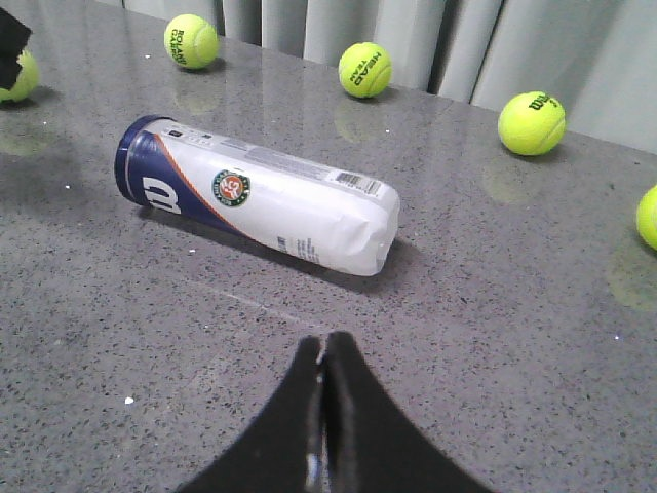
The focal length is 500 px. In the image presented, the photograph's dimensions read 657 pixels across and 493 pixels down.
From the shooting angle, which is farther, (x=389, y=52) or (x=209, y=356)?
(x=389, y=52)

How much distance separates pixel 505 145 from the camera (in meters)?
0.558

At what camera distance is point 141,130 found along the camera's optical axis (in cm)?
39.3

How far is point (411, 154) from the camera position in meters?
0.545

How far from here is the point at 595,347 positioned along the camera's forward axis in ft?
1.151

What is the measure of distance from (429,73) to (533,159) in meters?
0.209

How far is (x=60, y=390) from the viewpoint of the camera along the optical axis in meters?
0.292

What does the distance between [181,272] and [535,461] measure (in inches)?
10.20

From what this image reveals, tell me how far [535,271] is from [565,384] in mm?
108

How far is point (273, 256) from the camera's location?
39.6 centimetres

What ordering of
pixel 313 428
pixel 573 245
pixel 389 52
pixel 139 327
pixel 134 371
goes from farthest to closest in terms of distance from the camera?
pixel 389 52
pixel 573 245
pixel 139 327
pixel 134 371
pixel 313 428

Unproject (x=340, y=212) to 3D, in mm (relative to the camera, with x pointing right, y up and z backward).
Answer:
(10, 15, -343)

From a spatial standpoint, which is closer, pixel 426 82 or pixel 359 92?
pixel 359 92

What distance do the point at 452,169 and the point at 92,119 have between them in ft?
1.257

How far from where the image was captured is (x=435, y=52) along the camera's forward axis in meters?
0.673

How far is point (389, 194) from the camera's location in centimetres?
35.3

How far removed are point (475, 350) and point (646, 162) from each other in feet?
1.261

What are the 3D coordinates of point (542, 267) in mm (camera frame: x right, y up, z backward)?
(177, -27, -414)

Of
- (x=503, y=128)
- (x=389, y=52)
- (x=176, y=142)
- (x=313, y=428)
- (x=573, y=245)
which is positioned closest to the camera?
(x=313, y=428)

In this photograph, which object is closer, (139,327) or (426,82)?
(139,327)

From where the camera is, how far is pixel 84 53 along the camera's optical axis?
677 mm

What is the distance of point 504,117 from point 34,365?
482mm

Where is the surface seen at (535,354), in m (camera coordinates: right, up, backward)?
(0.141, -0.081, -0.341)
